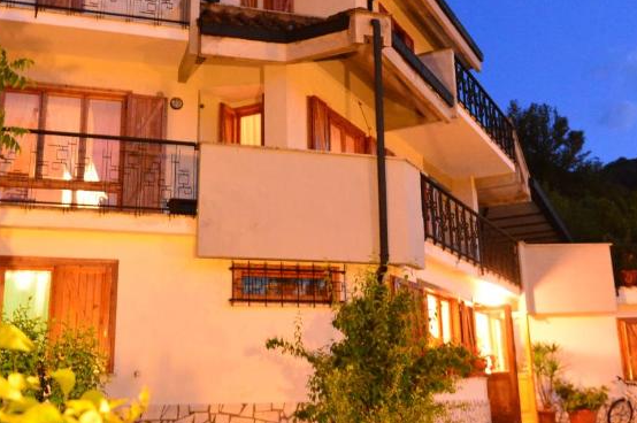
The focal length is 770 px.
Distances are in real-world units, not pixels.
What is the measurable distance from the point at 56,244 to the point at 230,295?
2.78 meters

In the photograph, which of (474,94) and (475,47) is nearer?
(474,94)

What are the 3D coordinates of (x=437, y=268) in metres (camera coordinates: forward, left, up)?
(15.50, -2.37, -1.12)

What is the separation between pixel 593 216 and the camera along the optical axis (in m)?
34.0

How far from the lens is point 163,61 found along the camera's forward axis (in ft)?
44.3

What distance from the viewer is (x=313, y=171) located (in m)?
12.6

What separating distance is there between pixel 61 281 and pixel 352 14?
6.30 metres

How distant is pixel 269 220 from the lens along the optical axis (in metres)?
12.2

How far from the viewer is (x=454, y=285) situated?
54.3 ft

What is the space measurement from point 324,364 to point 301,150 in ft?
19.7

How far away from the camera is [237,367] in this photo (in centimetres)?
1221

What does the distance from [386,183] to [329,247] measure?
1.55 meters

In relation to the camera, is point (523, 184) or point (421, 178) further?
point (523, 184)

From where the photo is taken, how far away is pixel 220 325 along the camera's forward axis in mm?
12258

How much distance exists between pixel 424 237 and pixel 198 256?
435cm

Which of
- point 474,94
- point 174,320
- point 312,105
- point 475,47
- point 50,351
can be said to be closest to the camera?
point 50,351

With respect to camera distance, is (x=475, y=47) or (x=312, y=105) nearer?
(x=312, y=105)

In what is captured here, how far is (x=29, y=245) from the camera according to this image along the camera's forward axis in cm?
1168

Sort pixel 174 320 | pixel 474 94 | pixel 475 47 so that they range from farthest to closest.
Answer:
pixel 475 47 > pixel 474 94 > pixel 174 320

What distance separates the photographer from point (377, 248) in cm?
1268

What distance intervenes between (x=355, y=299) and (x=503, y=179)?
45.0 feet

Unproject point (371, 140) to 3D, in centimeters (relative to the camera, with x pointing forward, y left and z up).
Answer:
(1668, -116, 154)

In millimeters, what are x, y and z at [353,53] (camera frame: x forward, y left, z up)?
(13146, -605, 2723)
